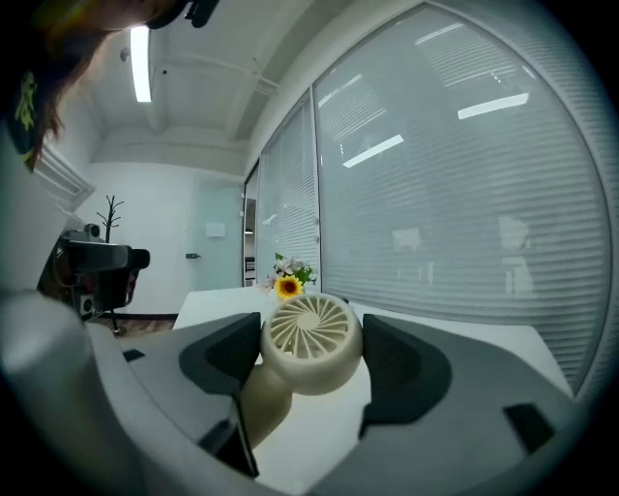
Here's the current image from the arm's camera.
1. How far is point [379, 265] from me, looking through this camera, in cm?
50.6
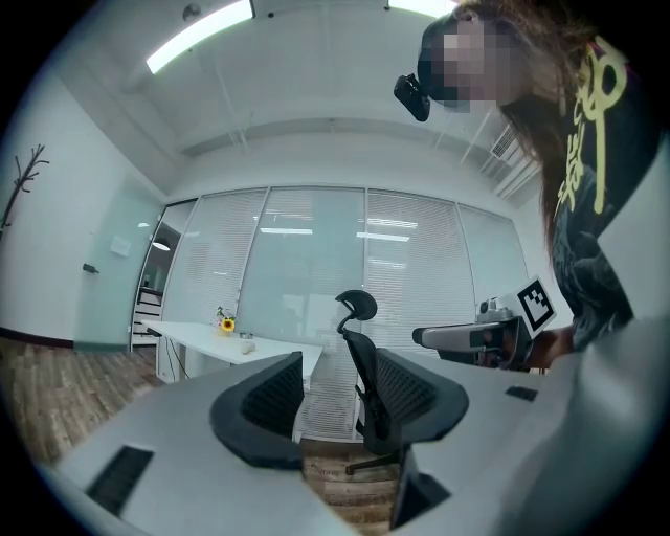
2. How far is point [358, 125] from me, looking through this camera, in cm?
186.2
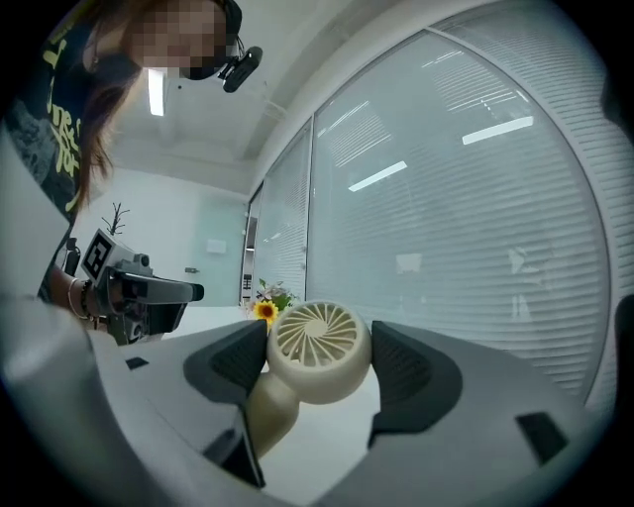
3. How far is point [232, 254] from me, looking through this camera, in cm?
227.8
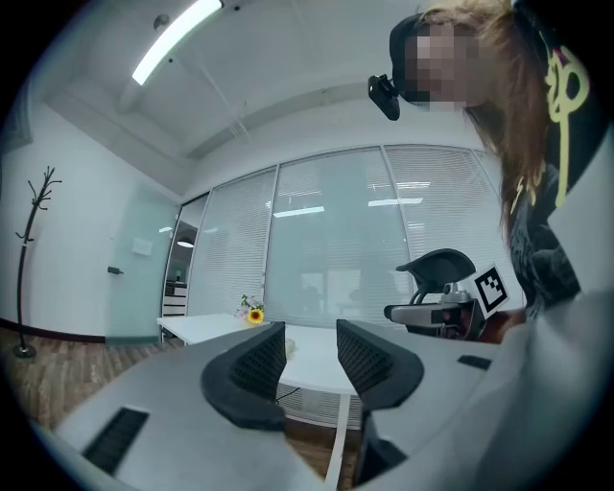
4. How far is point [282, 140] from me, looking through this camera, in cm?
161.3
